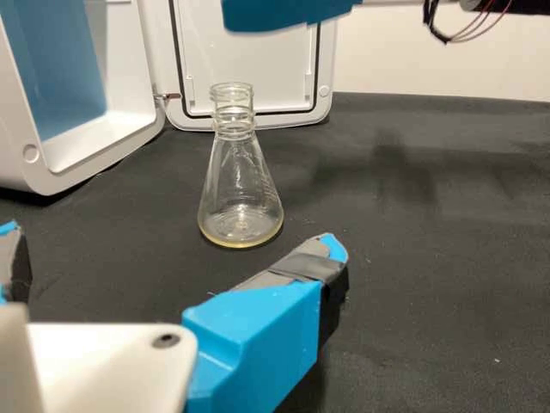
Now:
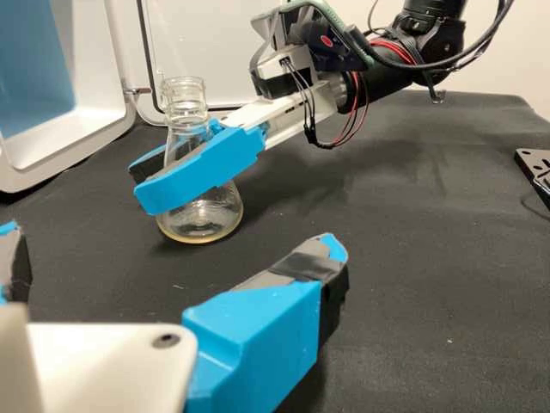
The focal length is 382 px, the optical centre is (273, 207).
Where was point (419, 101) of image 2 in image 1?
[449, 108]
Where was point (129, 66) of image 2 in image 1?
[160, 72]
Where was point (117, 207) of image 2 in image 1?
[149, 212]
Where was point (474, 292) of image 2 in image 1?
[520, 307]
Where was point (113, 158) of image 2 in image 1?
[144, 163]
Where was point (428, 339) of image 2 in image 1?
[474, 356]
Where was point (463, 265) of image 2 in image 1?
[506, 279]
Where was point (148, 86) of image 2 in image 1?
[178, 91]
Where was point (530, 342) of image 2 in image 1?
out of view
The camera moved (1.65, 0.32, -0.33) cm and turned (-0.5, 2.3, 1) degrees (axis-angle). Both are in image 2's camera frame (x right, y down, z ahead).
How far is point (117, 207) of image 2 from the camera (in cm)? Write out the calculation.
In image 1: (149, 212)
Lens distortion: small
Without the rotation = (149, 212) rotated by (0.5, -2.3, -1) degrees = (132, 211)
Disparity in x = 132 - 117 = 15 px
Pixels from centre = 132 - 273 = -141 px
Depth = (focal length * move right - pixels from centre * move ahead) / disparity = (382 * 1.65 - (-141) * (-0.33)) / 15 = (630.3 - 46.53) / 15 = 583.77 / 15 = 38.9 cm
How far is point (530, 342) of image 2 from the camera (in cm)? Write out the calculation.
In image 1: out of view, so can't triangulate
Depth: about 24.9 cm
